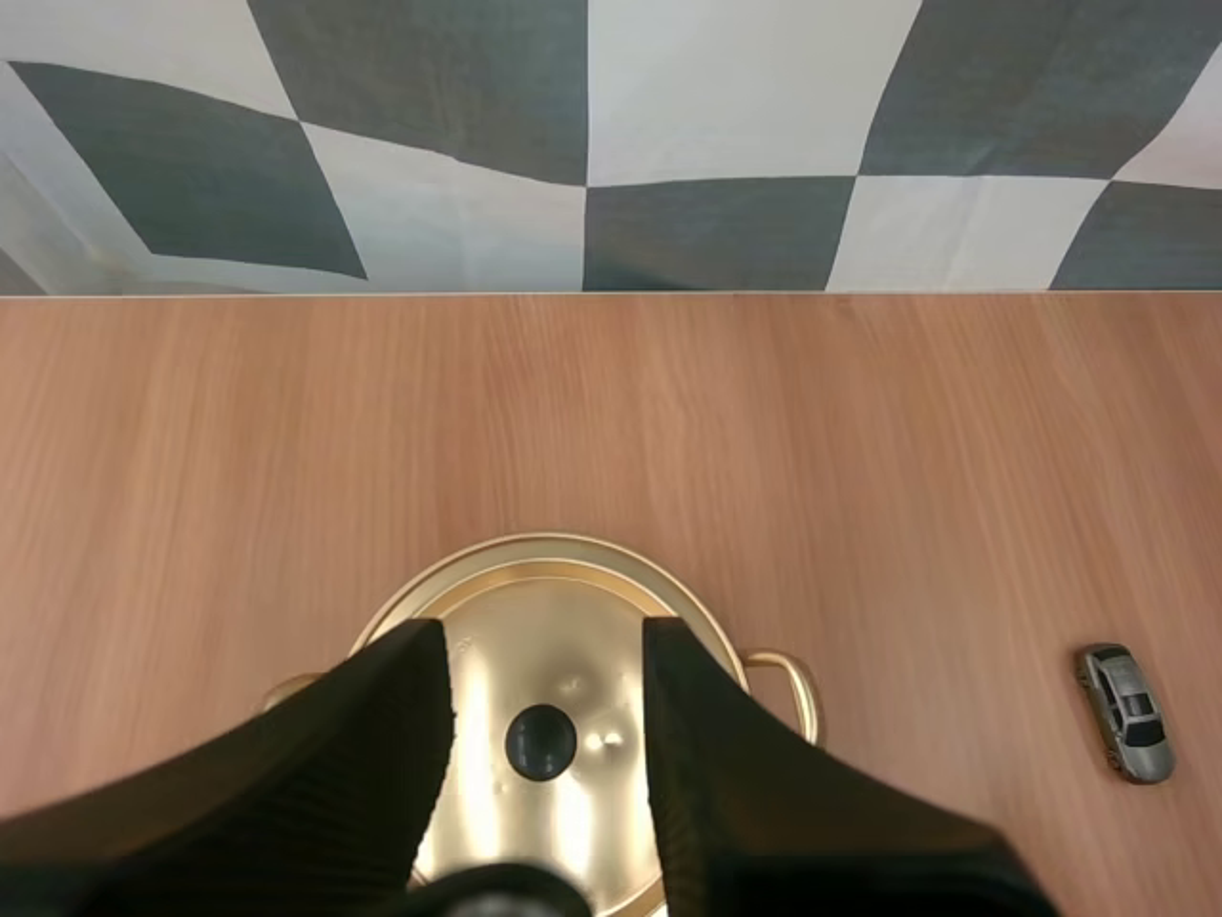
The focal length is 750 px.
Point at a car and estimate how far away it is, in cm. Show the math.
Pixel: (1125, 713)
Endpoints: (1098, 724), (1155, 703)
Apparent span = sqrt((1155 - 1098)^2 + (724 - 703)^2) = 61 px
True span: about 2.9 cm
Distance from the camera = focal length * true span / apparent span = 750 * 2.9 / 61 = 35.7 cm
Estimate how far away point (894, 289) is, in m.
0.486
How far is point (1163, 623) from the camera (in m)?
0.409
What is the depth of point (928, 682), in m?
0.385
